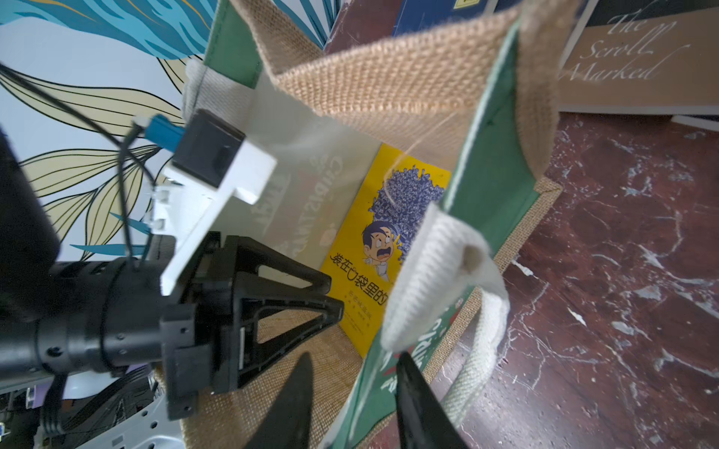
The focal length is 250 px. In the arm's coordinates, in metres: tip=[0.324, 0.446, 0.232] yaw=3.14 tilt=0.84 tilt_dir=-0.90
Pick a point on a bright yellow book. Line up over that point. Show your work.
Bright yellow book: pixel (388, 233)
Spot straight below the gripper: (469, 299)
Offset right in the image ≈ -0.070 m
Offset up in the image ≈ 0.067 m
Image right, in the arm's axes = (cos(yaw), sin(yaw)) = (cos(3.14), sin(3.14)) = (-1.000, 0.002)
Image up, in the arm's axes = (-sin(yaw), cos(yaw)) = (-0.002, -1.000)
Move = offset right · image right + offset up · image up = -0.070 · (-1.000, 0.002) + 0.067 · (-0.002, -1.000) = (0.070, -0.067) m
New position = tip + move = (0.324, 0.446) + (0.070, -0.067) = (0.394, 0.379) m
Distance to move = √(0.070² + (-0.067)²) = 0.097 m
Lined up to begin with (within 0.02 m)? 0.097 ≥ 0.02, so no
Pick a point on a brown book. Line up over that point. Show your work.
Brown book: pixel (630, 58)
Spot straight below the gripper: (469, 299)
Offset right in the image ≈ 0.136 m
Offset up in the image ≈ 0.185 m
Image right, in the arm's axes = (cos(yaw), sin(yaw)) = (cos(3.14), sin(3.14)) = (-1.000, 0.002)
Image up, in the arm's axes = (-sin(yaw), cos(yaw)) = (-0.002, -1.000)
Move = offset right · image right + offset up · image up = 0.136 · (-1.000, 0.002) + 0.185 · (-0.002, -1.000) = (-0.136, -0.185) m
New position = tip + move = (0.324, 0.446) + (-0.136, -0.185) = (0.188, 0.261) m
Distance to move = √((-0.136)² + (-0.185)²) = 0.230 m
Lined up to begin with (within 0.02 m)? 0.230 ≥ 0.02, so no
